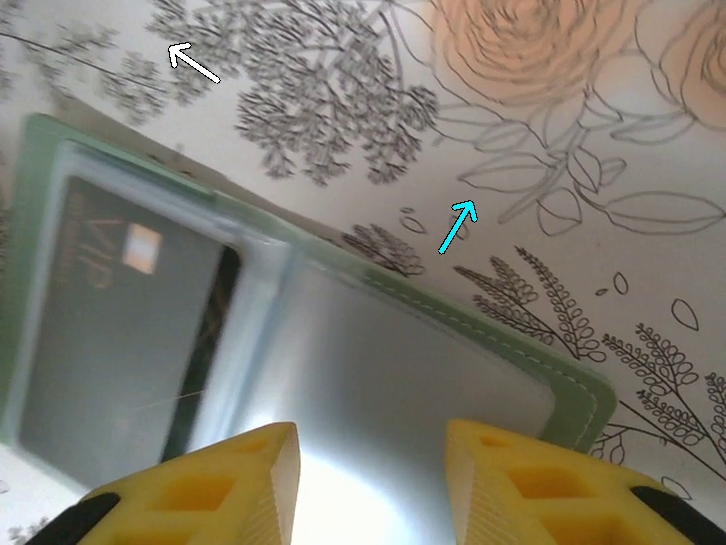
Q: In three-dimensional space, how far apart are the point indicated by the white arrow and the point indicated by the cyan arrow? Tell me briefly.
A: That's roughly 3.4 inches.
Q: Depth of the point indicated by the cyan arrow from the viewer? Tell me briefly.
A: Around 3.8 inches.
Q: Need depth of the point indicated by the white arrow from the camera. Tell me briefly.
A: Estimated at 4.4 inches.
